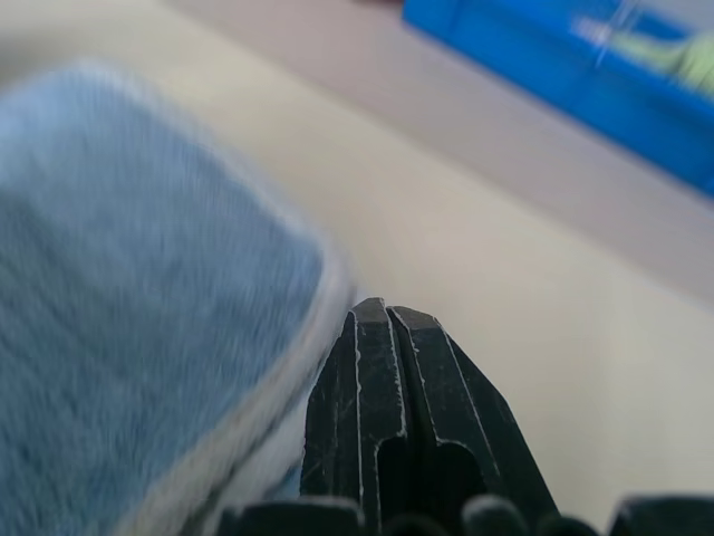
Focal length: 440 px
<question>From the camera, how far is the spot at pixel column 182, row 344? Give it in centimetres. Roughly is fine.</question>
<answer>It's about 10cm away.</answer>
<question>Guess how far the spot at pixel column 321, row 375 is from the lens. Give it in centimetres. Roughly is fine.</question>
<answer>I'd estimate 7cm.</answer>
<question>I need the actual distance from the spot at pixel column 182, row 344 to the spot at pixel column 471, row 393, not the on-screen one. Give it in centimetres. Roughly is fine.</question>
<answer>Around 6cm.</answer>
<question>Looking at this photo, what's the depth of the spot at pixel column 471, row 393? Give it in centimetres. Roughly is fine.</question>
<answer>About 7cm from the camera.</answer>
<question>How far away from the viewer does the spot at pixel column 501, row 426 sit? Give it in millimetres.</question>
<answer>Its depth is about 62mm.</answer>
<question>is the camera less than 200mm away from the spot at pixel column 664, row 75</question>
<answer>no</answer>
